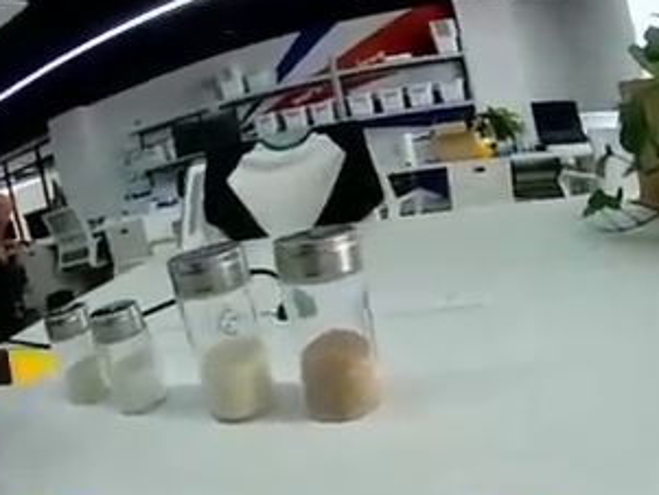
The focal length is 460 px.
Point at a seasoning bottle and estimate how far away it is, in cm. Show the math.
Location: (213, 274)
Edges: (202, 248), (250, 418)
Span in pixels = √((250 − 202)² + (418 − 248)²) = 177 px
Actual span ≈ 12.8 cm
Depth = focal length × actual span / span in pixels = 460 × 12.8 / 177 = 33.3 cm
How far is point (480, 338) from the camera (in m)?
0.376
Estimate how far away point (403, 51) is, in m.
4.451
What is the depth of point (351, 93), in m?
4.719
